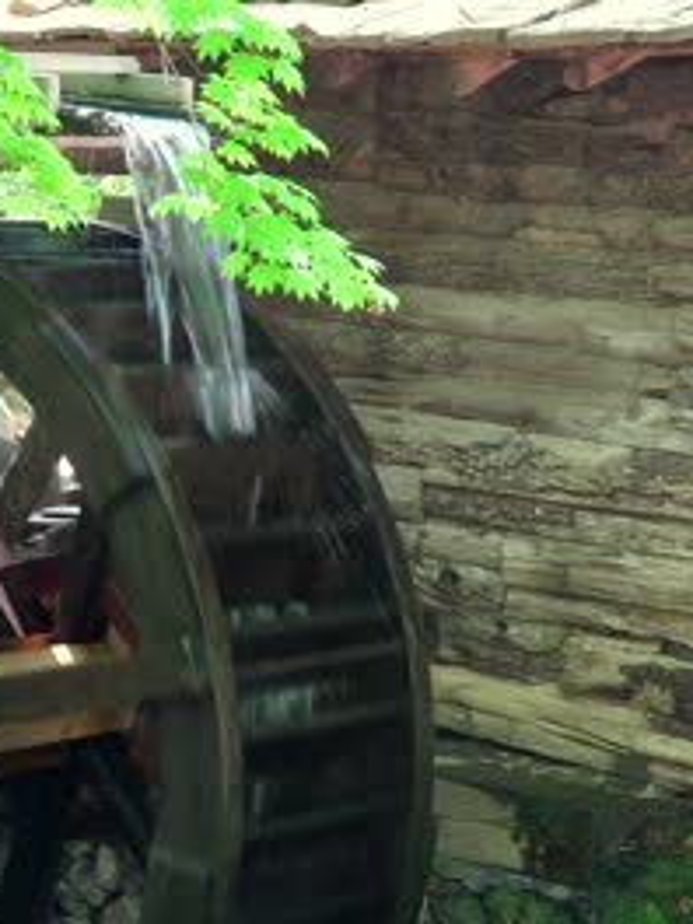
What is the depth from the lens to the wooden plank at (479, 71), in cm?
578.3
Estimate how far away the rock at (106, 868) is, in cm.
775.8
